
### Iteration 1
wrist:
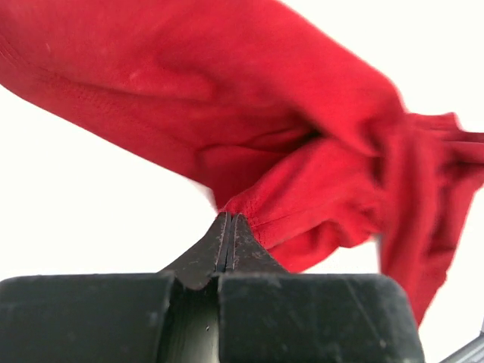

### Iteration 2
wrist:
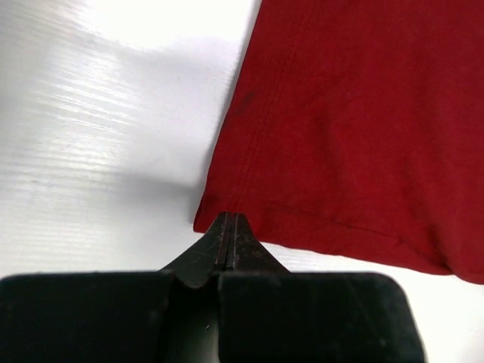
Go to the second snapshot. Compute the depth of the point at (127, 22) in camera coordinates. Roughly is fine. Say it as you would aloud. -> Thirteen centimetres
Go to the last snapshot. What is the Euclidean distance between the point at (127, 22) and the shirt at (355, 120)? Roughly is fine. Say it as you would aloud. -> Thirteen centimetres
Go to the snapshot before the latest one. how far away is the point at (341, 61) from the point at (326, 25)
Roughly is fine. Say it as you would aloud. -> Seven centimetres
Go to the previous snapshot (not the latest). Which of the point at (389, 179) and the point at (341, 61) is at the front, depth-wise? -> The point at (341, 61)
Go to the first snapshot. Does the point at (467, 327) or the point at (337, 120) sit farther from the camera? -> The point at (467, 327)
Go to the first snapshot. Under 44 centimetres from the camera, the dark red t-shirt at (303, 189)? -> Yes
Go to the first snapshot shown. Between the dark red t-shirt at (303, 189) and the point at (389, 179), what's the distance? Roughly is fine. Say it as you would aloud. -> Eleven centimetres
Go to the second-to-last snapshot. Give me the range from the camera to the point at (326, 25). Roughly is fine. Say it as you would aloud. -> Twenty-seven centimetres
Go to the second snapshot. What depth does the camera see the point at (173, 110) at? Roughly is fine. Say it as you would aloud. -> Fifteen centimetres
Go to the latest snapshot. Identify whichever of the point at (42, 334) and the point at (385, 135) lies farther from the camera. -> The point at (385, 135)
